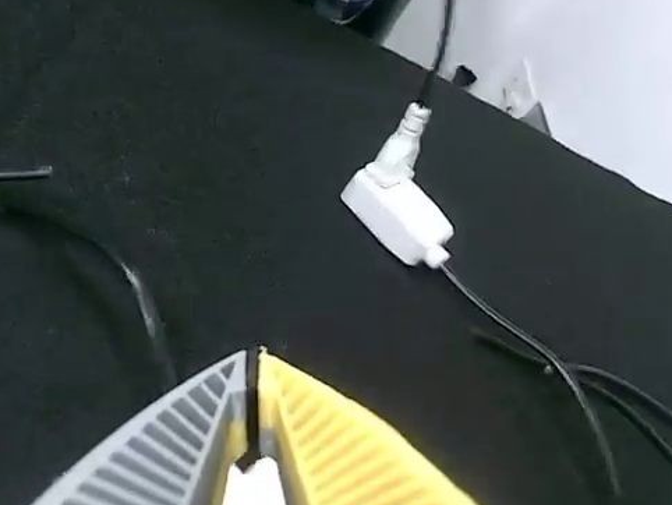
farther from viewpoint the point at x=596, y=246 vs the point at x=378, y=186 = the point at x=596, y=246
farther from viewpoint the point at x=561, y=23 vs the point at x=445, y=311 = the point at x=561, y=23
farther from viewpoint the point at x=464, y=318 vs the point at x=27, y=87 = the point at x=464, y=318
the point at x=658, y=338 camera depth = 398 millimetres
